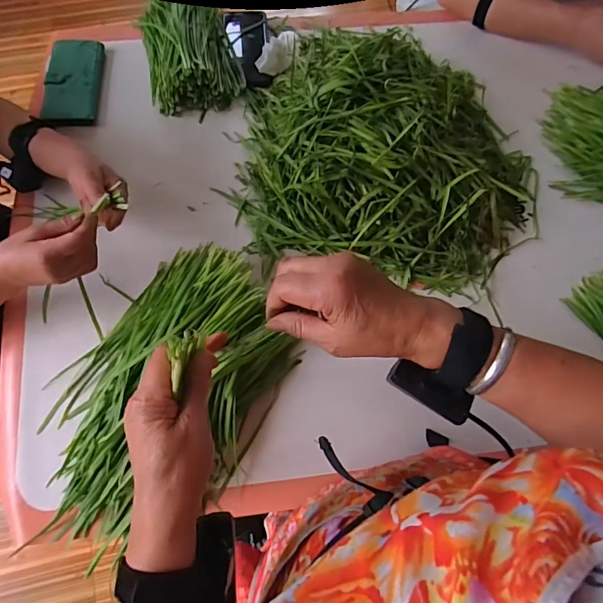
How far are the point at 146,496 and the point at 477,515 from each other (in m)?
0.201

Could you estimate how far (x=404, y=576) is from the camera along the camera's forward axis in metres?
0.201

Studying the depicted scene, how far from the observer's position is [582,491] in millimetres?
187

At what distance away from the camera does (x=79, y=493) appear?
0.504 m

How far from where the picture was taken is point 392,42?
0.648 meters

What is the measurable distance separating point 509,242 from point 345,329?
43.3 cm

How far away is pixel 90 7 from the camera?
7.191 ft

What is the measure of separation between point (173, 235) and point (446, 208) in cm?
39.1

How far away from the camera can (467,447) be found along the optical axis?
0.531 meters

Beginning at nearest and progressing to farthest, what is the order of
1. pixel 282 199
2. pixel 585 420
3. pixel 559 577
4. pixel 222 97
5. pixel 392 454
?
pixel 559 577 < pixel 585 420 < pixel 392 454 < pixel 282 199 < pixel 222 97

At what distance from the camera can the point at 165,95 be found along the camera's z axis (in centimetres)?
67.9

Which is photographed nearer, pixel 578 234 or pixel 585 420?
pixel 585 420

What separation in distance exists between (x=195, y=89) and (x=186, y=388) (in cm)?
54.2

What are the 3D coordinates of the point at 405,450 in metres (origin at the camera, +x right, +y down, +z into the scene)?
(0.133, 0.190, 0.544)

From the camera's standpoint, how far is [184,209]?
0.639m

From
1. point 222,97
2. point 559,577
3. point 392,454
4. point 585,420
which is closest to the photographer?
point 559,577

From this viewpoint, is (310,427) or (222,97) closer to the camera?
(310,427)

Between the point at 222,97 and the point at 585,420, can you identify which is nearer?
the point at 585,420

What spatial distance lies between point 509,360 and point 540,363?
0.021 meters

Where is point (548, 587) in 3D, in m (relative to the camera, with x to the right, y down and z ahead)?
(0.092, 0.106, 0.159)

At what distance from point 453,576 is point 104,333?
0.508 meters

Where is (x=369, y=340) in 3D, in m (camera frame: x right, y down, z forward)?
(0.049, 0.028, 0.312)

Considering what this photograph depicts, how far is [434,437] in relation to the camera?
0.537 metres
